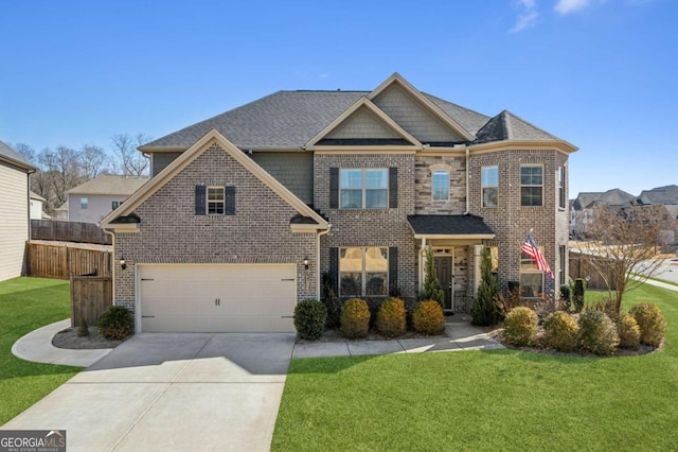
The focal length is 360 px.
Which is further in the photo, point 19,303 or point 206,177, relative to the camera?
point 19,303

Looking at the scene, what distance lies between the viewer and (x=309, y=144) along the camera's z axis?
13047 millimetres

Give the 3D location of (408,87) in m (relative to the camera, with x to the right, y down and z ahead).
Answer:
(2.66, -5.30, 13.88)

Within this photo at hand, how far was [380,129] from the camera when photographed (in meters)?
13.3

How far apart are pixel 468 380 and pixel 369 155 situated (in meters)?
8.11

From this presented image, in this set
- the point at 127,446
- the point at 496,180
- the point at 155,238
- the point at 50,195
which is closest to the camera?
the point at 127,446

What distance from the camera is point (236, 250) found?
36.6 ft

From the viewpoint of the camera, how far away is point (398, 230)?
13188 mm

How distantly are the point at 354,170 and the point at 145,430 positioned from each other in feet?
32.0

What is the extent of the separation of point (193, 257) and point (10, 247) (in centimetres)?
1630

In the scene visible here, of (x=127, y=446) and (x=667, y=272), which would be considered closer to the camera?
(x=127, y=446)

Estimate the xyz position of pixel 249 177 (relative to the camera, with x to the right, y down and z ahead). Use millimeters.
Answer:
(-2773, -1493, 11219)

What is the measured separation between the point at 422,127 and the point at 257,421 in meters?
11.5

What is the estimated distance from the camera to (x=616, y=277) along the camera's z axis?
1179 cm

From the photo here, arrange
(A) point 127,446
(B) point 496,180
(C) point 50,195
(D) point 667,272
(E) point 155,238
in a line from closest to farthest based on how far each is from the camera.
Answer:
(A) point 127,446 < (E) point 155,238 < (B) point 496,180 < (D) point 667,272 < (C) point 50,195

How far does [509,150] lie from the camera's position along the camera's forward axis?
1280 centimetres

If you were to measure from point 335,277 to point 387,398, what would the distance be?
6301 millimetres

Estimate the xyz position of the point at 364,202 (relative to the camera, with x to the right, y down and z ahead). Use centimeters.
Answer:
(95, -87, 1320)

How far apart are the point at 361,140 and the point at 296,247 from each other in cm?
477

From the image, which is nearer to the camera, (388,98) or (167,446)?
(167,446)

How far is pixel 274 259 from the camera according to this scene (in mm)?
11227

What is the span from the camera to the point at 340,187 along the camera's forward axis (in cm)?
1321

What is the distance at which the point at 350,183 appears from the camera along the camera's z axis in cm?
1322
